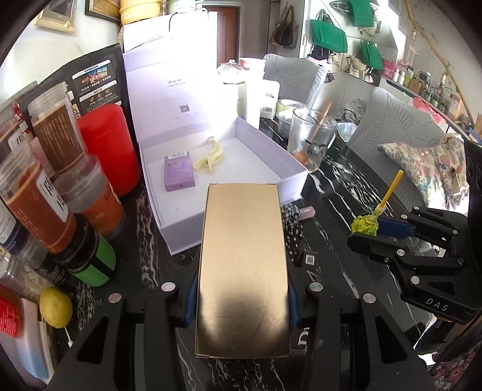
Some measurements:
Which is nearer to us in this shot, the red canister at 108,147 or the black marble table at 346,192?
red canister

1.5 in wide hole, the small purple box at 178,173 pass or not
no

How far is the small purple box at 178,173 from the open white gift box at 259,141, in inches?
6.5

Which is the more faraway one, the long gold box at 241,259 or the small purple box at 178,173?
small purple box

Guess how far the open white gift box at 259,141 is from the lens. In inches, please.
13.6

